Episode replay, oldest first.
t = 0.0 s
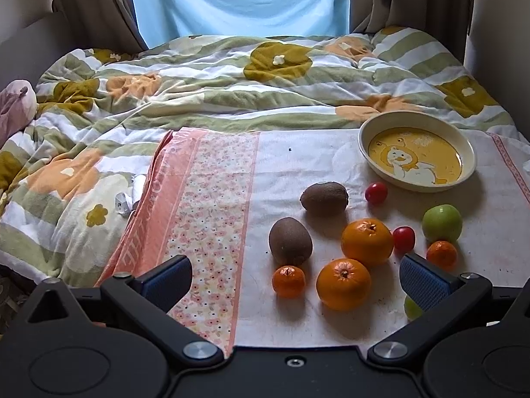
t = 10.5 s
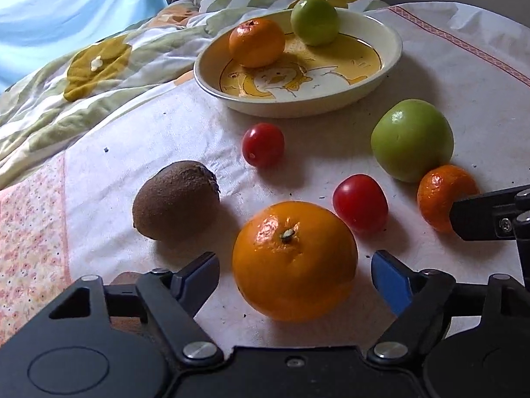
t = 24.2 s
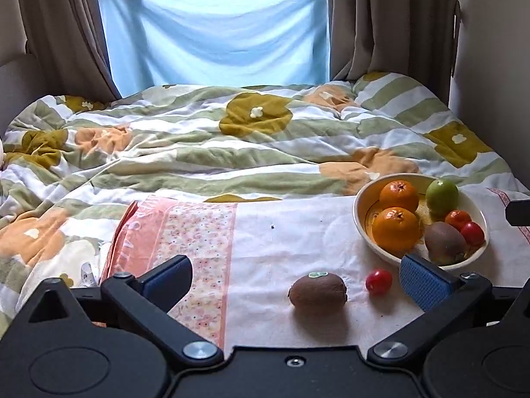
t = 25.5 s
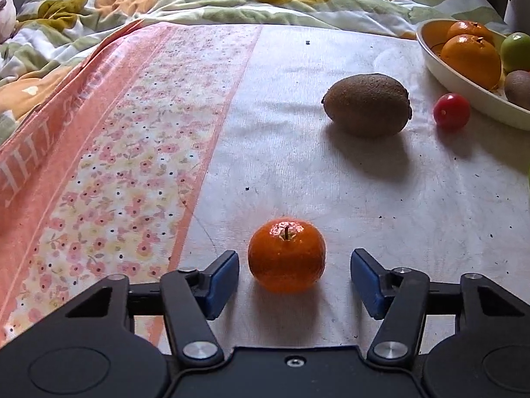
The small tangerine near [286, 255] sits fourteen centimetres from the camera.
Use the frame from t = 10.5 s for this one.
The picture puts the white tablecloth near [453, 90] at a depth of twenty-seven centimetres.
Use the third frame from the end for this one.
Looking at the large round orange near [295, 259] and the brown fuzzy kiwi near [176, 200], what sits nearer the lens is the large round orange.
